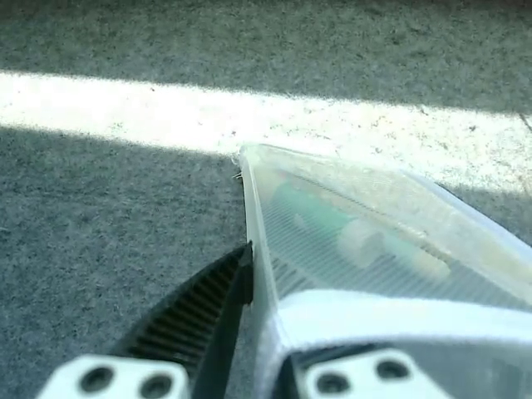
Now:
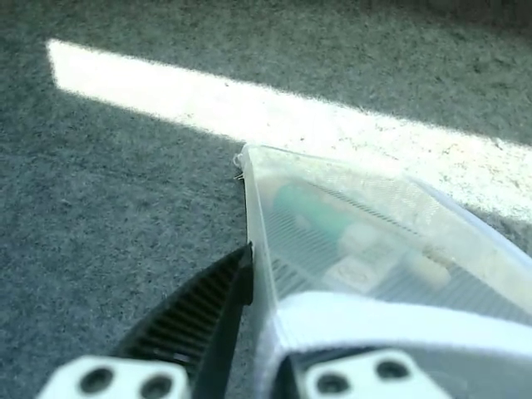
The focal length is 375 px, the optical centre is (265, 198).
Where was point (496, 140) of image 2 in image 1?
[421, 107]
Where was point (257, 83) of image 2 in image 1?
[183, 84]
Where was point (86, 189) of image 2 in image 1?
[22, 213]
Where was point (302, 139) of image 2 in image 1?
[233, 132]
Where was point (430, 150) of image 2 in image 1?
[359, 126]
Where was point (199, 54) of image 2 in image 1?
[121, 63]
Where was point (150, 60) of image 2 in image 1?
[72, 75]
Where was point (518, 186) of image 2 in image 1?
[446, 148]
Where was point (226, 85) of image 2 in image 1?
[152, 90]
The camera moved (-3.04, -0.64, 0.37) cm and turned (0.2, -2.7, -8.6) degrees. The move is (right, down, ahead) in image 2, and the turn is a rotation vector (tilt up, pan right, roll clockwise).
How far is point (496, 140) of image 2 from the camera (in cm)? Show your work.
Same point in image 1: (421, 107)
Lens distortion: small
With the camera's turn undone = (421, 107) rotated by (-0.2, 2.7, 8.6) degrees = (454, 133)
Shift in x = 454 - 496 = -42 px
Pixels from centre = 454 - 265 = 189 px
Depth = (focal length * move right - pixels from centre * move ahead) / shift = (375 * (-3.04) - 189 * 0.37) / (-42) = (-1140 - 69.93) / (-42) = -1209.93 / (-42) = 28.8 cm
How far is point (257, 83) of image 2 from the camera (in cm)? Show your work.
Same point in image 1: (183, 84)
Lens distortion: small
With the camera's turn undone = (183, 84) rotated by (-0.2, 2.7, 8.6) degrees = (219, 77)
Shift in x = 219 - 257 = -38 px
Pixels from centre = 219 - 265 = -46 px
Depth = (focal length * move right - pixels from centre * move ahead) / shift = (375 * (-3.04) - (-46) * 0.37) / (-38) = (-1140 - (-17.02)) / (-38) = -1122.98 / (-38) = 29.6 cm
